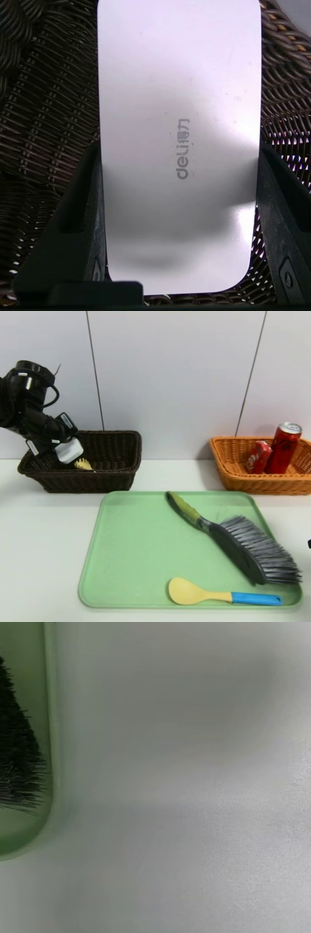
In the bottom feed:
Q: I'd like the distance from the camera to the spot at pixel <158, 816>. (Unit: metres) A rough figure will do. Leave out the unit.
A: 0.21
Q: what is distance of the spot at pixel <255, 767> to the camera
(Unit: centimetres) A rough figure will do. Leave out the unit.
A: 20
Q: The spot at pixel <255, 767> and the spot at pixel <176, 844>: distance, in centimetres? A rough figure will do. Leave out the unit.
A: 5
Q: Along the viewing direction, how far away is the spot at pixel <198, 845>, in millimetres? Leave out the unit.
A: 213
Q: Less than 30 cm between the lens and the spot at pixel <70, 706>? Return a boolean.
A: true
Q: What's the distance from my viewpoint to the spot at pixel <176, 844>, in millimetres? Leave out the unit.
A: 214
